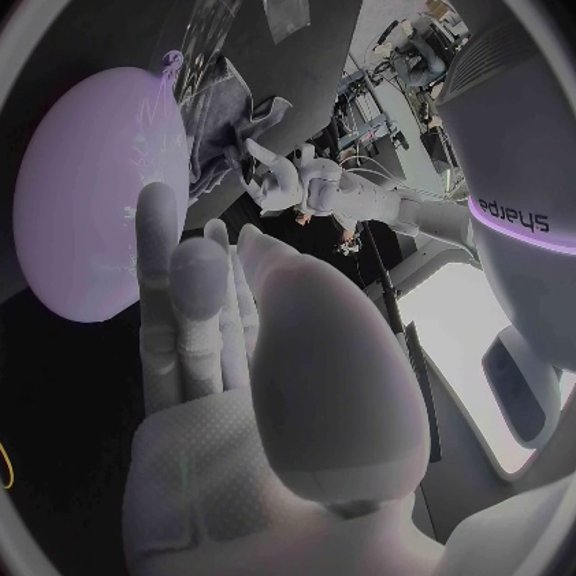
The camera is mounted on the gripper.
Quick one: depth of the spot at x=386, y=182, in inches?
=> about 51.9 inches
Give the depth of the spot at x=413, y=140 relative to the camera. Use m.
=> about 2.337 meters
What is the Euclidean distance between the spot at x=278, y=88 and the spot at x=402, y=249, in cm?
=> about 342.9 centimeters
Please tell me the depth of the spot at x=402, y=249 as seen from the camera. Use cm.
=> about 295.5 centimeters
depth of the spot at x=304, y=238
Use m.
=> about 3.085 meters
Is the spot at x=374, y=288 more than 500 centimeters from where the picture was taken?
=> no
